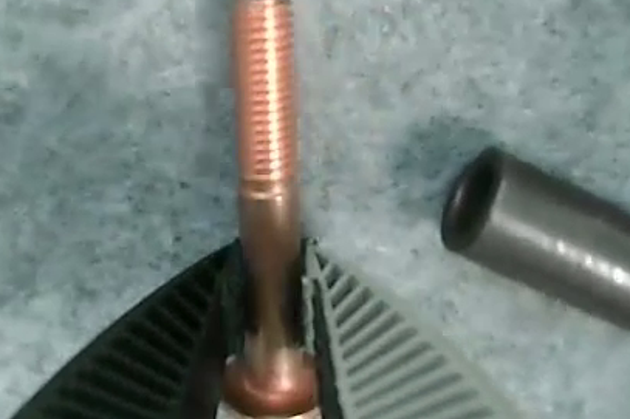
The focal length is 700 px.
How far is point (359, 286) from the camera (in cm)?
10.9
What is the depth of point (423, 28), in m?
0.107
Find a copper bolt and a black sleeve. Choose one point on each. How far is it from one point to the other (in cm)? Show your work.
Copper bolt: at (263, 116), depth ≈ 10.4 cm
Black sleeve: at (565, 240), depth ≈ 10.5 cm
Gap in the image plane ≈ 4.9 cm
Depth gap = 10.5 - 10.4 = 0.1 cm
Straight-line distance = sqrt(gap in the image plane^2 + depth gap^2) = sqrt(4.9^2 + 0.1^2) = 4.9 cm
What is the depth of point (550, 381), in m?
0.132
